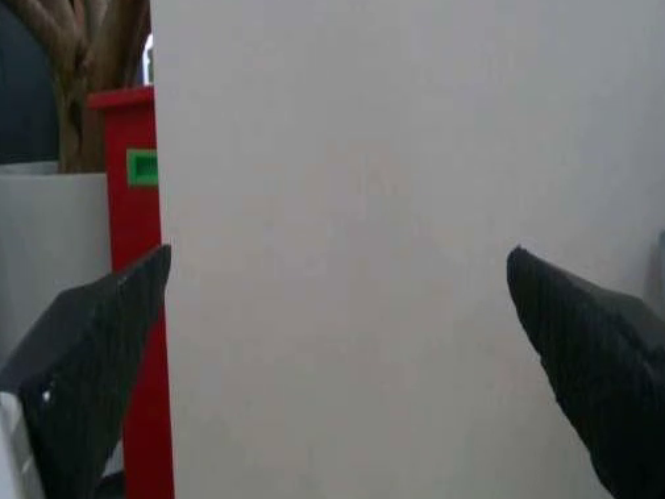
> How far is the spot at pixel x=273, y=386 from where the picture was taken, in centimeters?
Roughly 45.9 cm.
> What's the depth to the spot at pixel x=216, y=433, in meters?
Roughly 0.477 m.
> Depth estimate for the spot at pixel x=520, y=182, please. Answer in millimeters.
Roughly 394 mm.
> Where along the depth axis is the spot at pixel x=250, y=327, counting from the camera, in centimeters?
Roughly 45.3 cm.
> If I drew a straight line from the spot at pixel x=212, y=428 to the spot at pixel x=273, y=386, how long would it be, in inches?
Roughly 3.4 in.
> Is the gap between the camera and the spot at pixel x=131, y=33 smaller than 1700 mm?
Yes.
